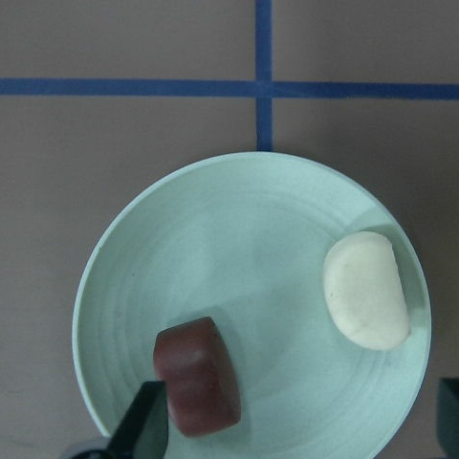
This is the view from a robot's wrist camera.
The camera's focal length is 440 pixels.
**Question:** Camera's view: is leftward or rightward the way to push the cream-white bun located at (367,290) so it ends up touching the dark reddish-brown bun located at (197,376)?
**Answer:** Leftward.

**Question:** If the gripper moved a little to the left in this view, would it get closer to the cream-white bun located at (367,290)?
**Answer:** No.

